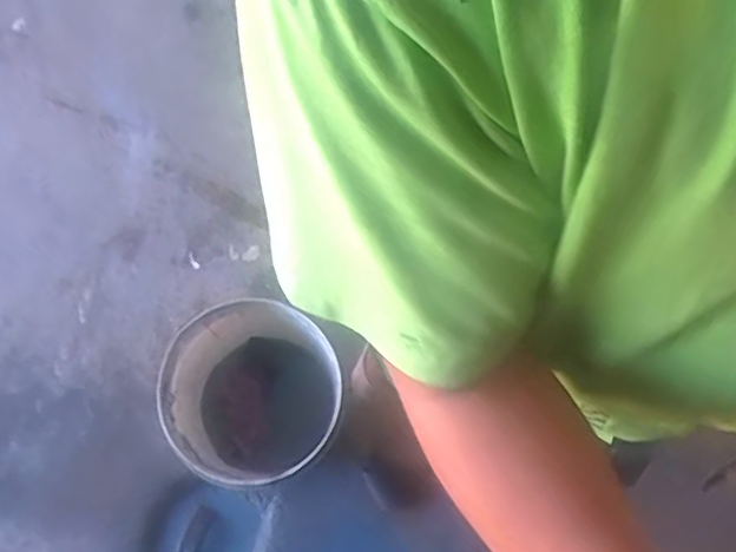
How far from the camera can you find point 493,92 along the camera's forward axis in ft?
0.66

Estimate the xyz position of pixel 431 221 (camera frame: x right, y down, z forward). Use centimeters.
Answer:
(2.4, -2.1, 24.9)

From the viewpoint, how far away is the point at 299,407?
1316 millimetres

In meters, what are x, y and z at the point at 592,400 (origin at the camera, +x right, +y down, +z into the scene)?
(0.144, 0.080, 0.426)

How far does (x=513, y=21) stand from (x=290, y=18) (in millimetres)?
70

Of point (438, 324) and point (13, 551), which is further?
point (13, 551)

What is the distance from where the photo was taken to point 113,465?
1354 mm

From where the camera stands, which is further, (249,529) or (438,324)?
(249,529)

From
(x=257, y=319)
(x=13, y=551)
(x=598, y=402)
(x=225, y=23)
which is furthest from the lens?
(x=225, y=23)

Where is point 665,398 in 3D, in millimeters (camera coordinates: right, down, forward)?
(178, 73, 398)

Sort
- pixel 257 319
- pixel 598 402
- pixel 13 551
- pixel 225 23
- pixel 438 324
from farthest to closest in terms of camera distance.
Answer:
pixel 225 23, pixel 13 551, pixel 257 319, pixel 598 402, pixel 438 324

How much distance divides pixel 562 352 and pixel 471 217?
155 millimetres

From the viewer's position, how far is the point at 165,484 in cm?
134.0

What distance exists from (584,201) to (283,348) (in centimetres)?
113.8

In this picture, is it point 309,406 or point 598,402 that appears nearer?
point 598,402

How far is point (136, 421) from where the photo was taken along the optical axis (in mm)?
1370

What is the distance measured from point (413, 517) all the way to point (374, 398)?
24.6 cm

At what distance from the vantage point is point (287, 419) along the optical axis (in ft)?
4.26

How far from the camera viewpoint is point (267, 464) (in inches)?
49.62

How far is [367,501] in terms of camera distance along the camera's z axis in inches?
52.20

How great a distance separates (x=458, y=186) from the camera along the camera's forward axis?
239 mm

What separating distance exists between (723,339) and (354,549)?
3.639 ft

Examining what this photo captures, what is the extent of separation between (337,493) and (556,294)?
1109 millimetres
